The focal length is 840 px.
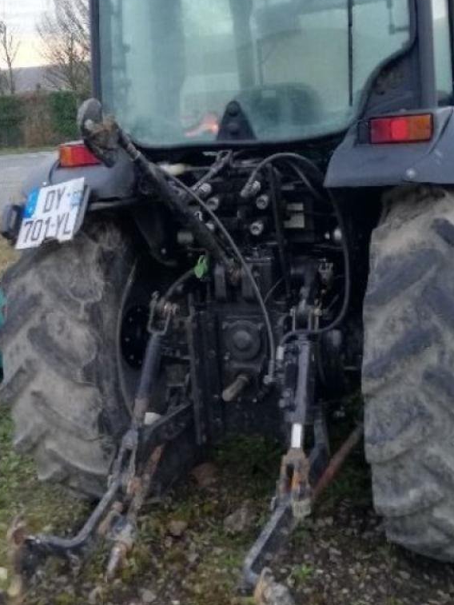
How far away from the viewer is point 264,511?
3033mm

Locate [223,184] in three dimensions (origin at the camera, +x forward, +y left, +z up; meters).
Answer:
(2.77, 0.01, 0.39)

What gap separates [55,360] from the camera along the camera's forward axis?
273 cm

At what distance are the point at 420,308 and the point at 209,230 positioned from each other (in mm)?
696

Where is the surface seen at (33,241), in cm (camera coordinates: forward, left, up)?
(269, 62, 20)

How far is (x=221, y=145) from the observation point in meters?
2.81

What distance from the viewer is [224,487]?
127 inches

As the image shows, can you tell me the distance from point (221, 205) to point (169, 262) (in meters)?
0.33

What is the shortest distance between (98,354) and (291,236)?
757 mm

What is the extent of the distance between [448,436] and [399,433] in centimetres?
13

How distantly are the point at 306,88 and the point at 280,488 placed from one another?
1.24 metres

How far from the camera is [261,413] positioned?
2.88 m

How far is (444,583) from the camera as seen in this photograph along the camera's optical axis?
2.59 metres

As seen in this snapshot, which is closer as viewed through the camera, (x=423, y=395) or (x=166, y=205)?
(x=423, y=395)

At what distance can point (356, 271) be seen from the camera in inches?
111

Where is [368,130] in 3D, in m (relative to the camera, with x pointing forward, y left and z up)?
(2.44, -0.41, 0.50)

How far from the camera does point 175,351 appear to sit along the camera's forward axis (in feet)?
9.59

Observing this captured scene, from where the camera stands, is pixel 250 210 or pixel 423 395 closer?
pixel 423 395

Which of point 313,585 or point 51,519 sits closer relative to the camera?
point 313,585

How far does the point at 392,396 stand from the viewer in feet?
7.50

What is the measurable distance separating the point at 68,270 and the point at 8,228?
34cm
